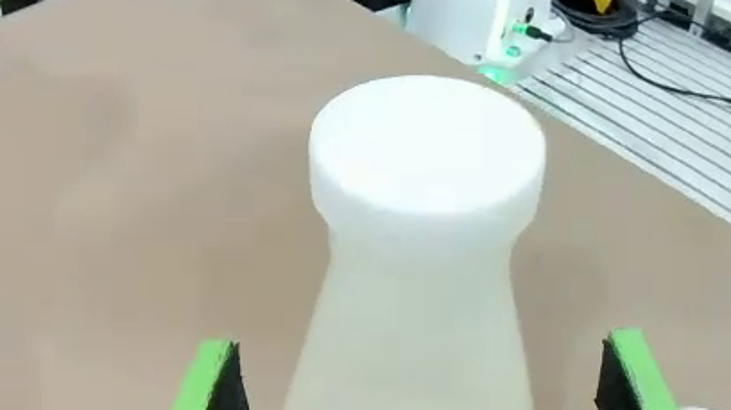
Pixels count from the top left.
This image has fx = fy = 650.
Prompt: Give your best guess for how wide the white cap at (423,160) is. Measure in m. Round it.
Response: About 0.05 metres across.

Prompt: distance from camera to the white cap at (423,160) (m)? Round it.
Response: Around 0.13 metres.

